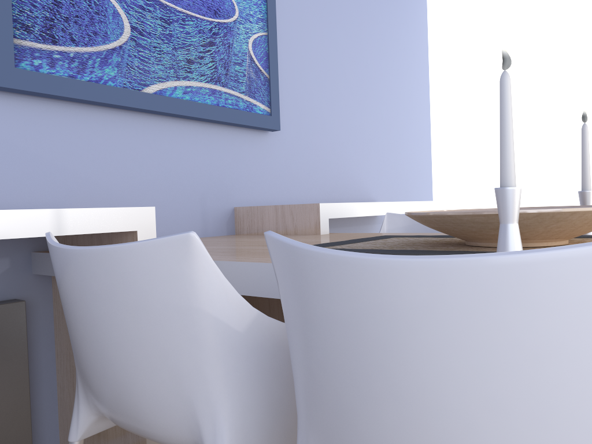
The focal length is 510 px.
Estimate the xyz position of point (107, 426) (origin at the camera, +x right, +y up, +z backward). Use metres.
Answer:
(-0.40, -0.43, -1.09)

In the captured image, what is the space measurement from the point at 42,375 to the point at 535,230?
1.46m

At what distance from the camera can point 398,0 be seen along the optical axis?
3.56 metres

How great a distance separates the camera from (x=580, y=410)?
0.44 meters

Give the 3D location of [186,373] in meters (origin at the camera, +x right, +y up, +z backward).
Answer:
(-0.17, -0.23, -0.79)

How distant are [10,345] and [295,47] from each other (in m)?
1.90

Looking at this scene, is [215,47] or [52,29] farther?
[215,47]

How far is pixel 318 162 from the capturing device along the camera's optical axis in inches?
109

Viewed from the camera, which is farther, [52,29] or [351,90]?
[351,90]

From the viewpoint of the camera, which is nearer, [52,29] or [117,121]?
[52,29]

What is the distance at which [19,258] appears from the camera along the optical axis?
1541 millimetres

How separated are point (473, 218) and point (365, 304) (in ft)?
1.88

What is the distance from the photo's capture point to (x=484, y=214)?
983 millimetres

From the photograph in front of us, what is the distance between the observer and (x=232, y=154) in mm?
2256

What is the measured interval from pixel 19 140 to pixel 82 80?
10.7 inches

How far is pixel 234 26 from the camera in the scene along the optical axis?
7.15 ft

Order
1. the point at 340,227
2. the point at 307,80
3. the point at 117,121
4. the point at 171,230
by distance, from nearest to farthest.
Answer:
the point at 117,121, the point at 171,230, the point at 307,80, the point at 340,227

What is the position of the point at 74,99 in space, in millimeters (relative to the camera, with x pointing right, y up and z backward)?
(-701, 389, -1622)

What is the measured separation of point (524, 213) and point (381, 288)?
0.57 meters

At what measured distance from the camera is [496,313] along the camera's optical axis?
443mm

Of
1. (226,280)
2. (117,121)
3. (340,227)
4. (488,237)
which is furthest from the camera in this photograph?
(340,227)

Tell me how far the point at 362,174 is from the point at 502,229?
2334 millimetres

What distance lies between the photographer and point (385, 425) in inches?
21.1
